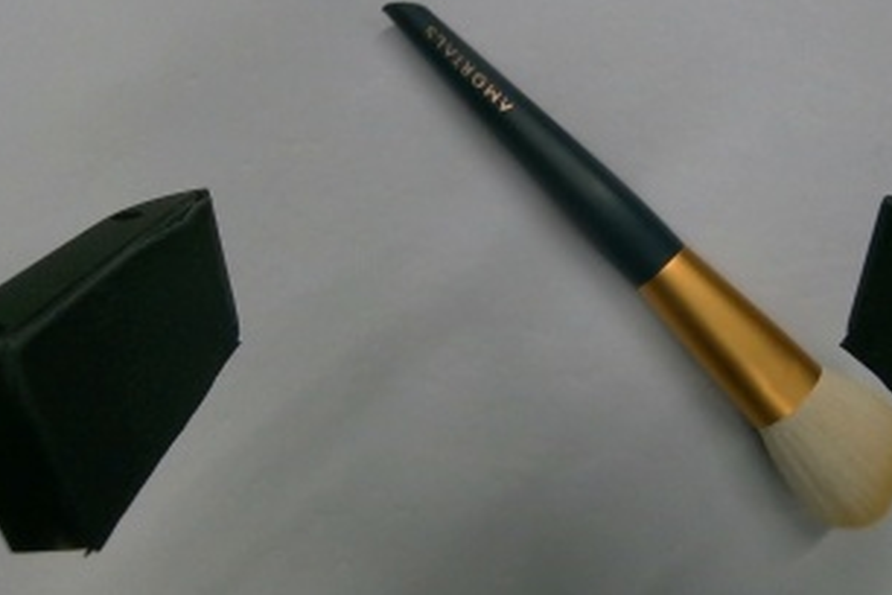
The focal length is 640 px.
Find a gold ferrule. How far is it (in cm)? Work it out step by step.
Location: (753, 360)
Edges: (662, 271), (798, 407)
Size in pixels = sqrt((798 - 662)^2 + (407 - 271)^2) = 192 px
Actual size ≈ 4.6 cm
Distance from the camera = focal length * actual size / size in pixels = 640 * 4.6 / 192 = 15.3 cm
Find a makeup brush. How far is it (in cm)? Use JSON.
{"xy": [826, 421], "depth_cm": 15.0}
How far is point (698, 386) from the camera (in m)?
0.17
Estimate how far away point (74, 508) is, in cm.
6.0
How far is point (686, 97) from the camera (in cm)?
17.5
